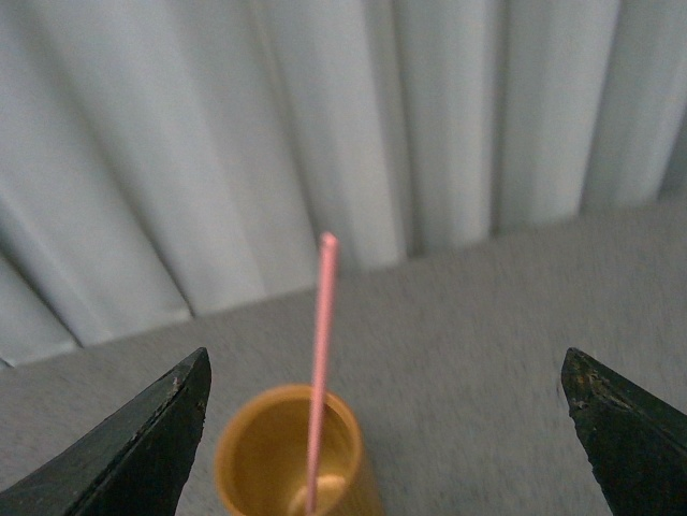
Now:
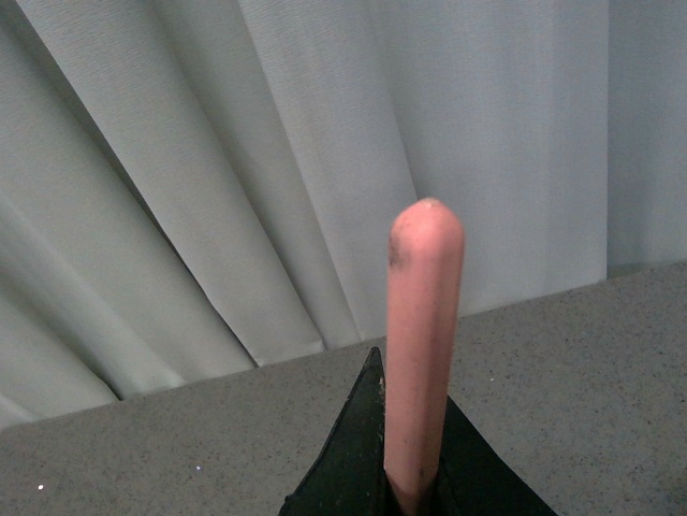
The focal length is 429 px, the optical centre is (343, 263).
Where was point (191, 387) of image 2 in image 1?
out of view
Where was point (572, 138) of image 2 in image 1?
[245, 180]
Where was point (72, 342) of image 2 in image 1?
out of view
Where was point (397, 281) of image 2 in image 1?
moved
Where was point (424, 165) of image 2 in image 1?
[135, 195]
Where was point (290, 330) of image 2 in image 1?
[32, 337]
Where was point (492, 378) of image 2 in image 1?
hidden
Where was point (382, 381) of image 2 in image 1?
on the gripper
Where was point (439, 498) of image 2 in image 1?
on the gripper
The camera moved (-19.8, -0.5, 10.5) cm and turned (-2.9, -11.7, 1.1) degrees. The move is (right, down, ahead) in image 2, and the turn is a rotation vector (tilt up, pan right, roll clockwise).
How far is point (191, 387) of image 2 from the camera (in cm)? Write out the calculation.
In image 1: out of view, so can't triangulate
Depth by eye ≈ 50.3 cm
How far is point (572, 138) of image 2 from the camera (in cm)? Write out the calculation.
In image 1: (245, 180)
Lens distortion: small
Without the rotation = (245, 180) rotated by (2.9, 11.7, -1.1) degrees = (332, 161)
Shift in x = 332 - 572 = -240 px
Pixels from centre = 332 - 343 = -11 px
Depth = (focal length × move right - pixels from centre × move ahead) / shift = (429 × (-19.8) - (-11) × 10.5) / (-240) = (-8494.2 - (-115.5)) / (-240) = -8378.7 / (-240) = 34.9 cm
